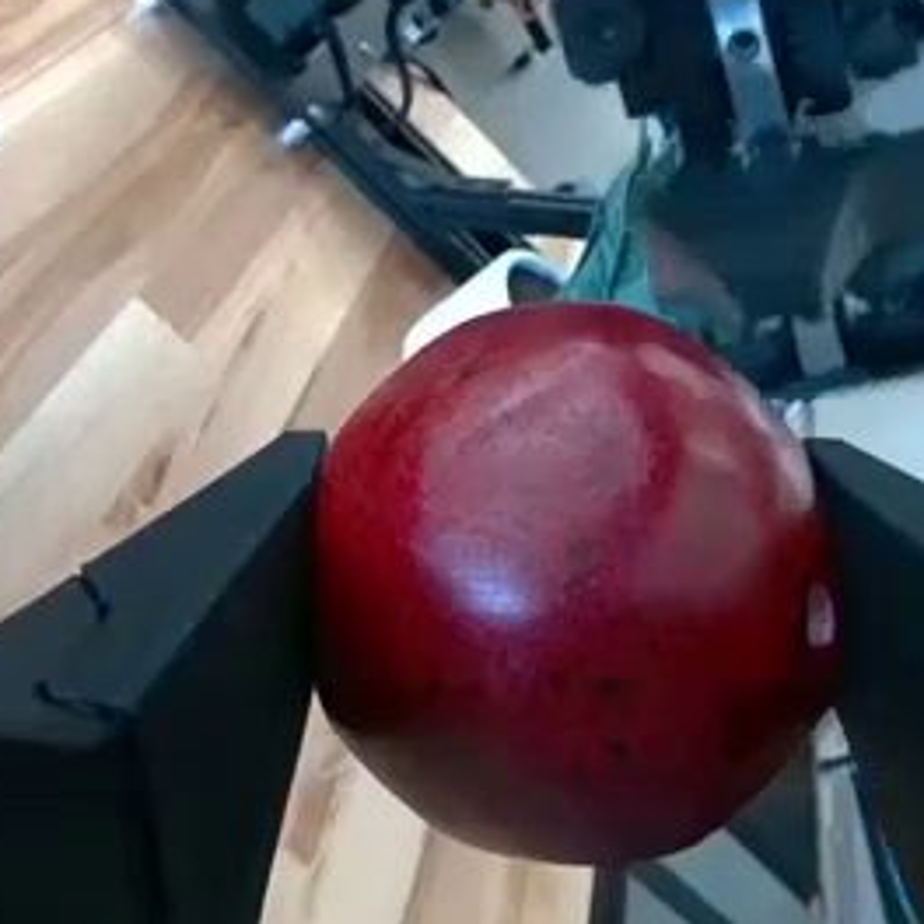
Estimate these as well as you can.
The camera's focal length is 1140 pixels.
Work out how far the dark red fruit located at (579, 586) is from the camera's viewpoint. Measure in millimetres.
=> ~83mm
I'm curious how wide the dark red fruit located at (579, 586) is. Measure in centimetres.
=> ~4.1cm
